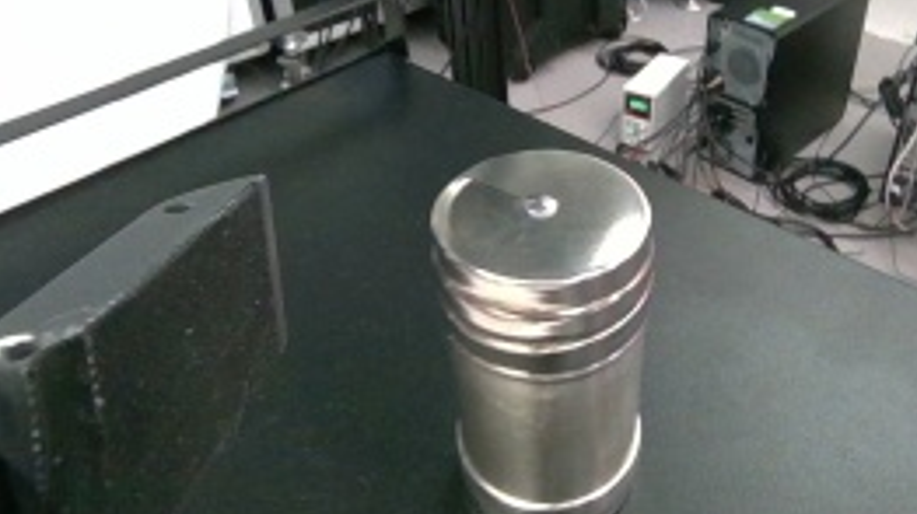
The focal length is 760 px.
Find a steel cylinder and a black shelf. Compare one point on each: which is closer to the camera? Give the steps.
Steel cylinder: at (537, 333), depth ~ 12.9 cm
Black shelf: at (806, 354), depth ~ 21.2 cm
Compare the depths: 12.9 < 21.2
Answer: steel cylinder
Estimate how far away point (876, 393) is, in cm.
20.1
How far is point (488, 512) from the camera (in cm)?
16.7
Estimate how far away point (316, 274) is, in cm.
24.0
